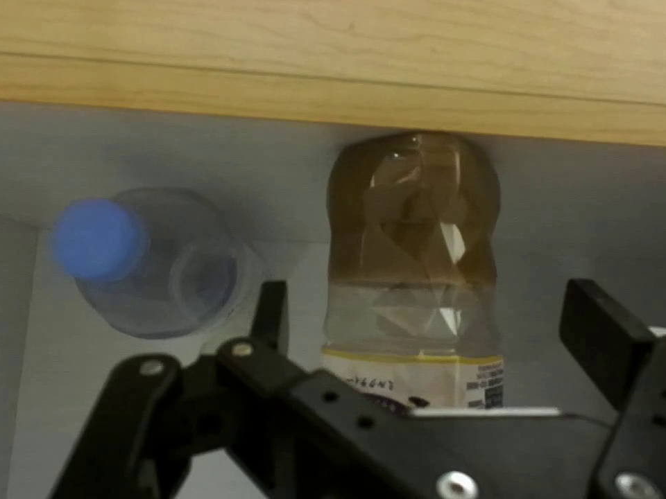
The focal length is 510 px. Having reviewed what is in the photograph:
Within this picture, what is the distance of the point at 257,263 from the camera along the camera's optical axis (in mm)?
360

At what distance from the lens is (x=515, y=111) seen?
0.184 m

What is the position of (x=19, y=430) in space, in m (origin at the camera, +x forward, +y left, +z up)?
(0.403, 0.248, -0.143)

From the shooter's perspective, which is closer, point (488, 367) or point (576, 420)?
point (576, 420)

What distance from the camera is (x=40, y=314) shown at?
0.415m

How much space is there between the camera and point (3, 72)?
167mm

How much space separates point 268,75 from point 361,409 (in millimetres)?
127

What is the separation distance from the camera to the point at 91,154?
0.714ft

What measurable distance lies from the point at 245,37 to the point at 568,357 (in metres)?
0.397

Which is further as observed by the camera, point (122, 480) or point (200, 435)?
point (200, 435)

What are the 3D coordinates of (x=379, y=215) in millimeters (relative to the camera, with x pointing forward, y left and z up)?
(182, -17, 12)

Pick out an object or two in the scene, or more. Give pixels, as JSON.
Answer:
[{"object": "clear blue-capped bottle", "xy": [160, 263]}]

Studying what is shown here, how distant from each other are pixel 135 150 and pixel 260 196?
8.1 cm

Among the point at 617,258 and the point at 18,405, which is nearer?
the point at 18,405

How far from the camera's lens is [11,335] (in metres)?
0.388

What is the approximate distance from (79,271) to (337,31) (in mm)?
126

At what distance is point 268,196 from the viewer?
0.278 m

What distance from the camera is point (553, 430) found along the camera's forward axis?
93mm
